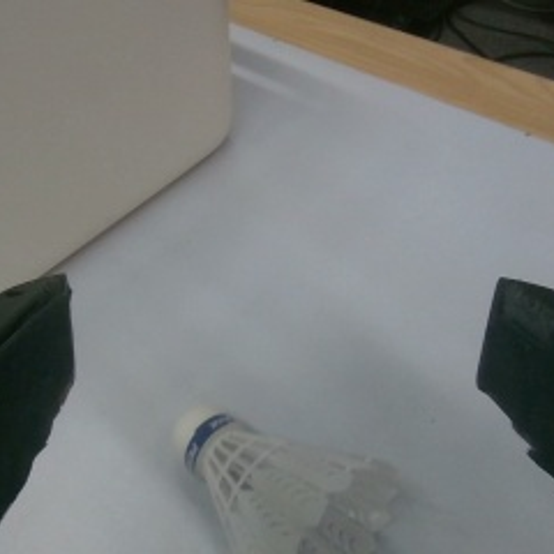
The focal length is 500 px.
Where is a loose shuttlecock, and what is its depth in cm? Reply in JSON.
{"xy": [280, 476], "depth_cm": 15.4}
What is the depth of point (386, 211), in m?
0.28
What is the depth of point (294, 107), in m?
0.34
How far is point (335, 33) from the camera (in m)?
0.43
